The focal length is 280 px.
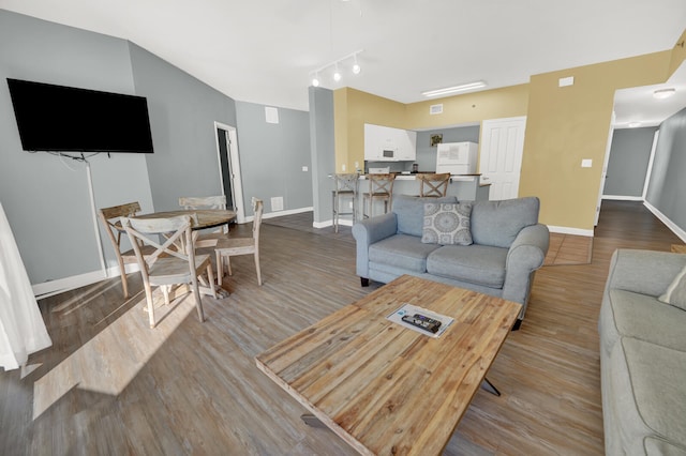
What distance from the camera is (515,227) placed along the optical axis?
245cm

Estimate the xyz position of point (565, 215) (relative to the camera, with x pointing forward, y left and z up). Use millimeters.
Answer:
(4766, -3848, 213)

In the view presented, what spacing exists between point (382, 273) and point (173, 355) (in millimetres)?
1787

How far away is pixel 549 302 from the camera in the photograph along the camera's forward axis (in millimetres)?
2488

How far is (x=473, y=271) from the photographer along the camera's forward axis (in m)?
2.16

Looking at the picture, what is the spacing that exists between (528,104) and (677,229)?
3.24m

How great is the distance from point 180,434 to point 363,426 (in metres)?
1.06

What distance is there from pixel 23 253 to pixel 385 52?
15.2 feet

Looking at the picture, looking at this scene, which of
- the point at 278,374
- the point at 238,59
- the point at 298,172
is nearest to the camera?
the point at 278,374

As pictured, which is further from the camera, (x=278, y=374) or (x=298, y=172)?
(x=298, y=172)

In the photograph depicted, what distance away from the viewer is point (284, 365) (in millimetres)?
1076

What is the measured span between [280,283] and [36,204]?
2.50 m

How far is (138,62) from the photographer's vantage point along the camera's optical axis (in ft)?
10.7

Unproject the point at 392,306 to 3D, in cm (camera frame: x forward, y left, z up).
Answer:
(156, -28, -44)

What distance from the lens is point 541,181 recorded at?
4.89 metres

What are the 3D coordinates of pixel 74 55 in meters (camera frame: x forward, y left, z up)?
(2.80, 2.73, 1.76)

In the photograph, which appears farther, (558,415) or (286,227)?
(286,227)

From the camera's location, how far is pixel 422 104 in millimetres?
6586

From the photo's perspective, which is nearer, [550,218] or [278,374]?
[278,374]

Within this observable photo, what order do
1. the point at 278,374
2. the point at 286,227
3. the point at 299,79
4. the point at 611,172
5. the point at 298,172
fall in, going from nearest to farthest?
the point at 278,374, the point at 299,79, the point at 286,227, the point at 298,172, the point at 611,172

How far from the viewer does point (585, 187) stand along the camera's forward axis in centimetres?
452

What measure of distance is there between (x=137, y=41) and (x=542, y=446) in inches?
192

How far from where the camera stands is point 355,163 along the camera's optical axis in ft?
18.6
